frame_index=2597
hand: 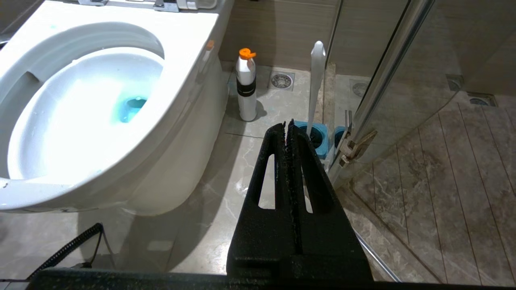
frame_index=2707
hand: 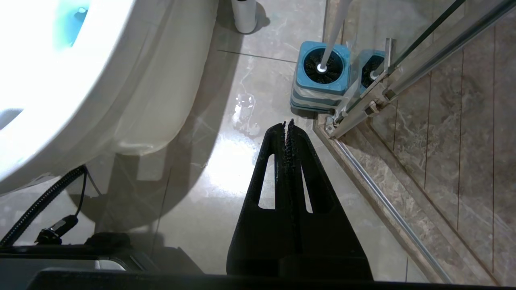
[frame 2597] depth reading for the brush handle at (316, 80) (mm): 508
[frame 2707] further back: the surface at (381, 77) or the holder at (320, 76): holder at (320, 76)
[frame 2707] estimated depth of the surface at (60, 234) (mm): 480
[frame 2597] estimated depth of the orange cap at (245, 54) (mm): 706
